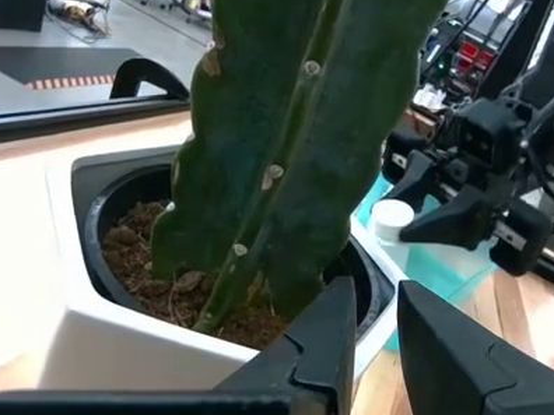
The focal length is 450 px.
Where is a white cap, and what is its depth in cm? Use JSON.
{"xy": [393, 213], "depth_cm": 38.8}
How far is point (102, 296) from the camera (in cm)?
13.2
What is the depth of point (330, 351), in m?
0.070
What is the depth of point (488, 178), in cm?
40.0
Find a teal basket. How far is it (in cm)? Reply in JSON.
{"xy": [452, 282], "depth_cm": 42.8}
